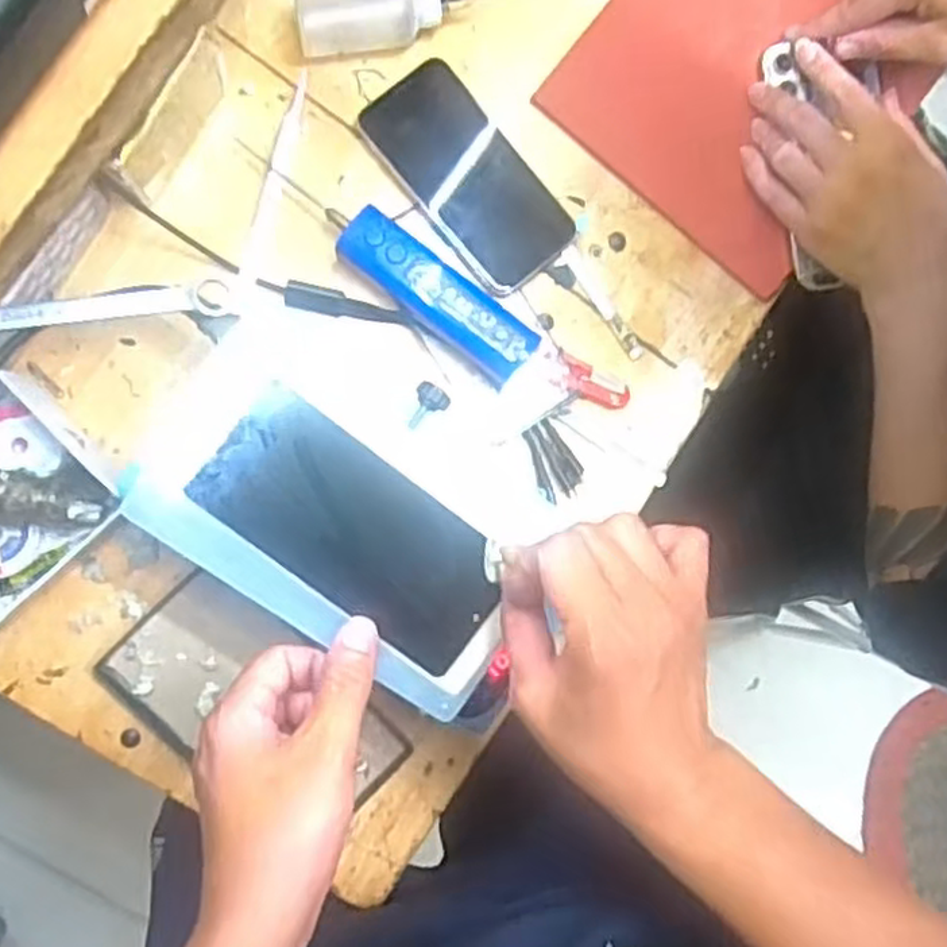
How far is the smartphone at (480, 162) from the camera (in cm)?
56.6
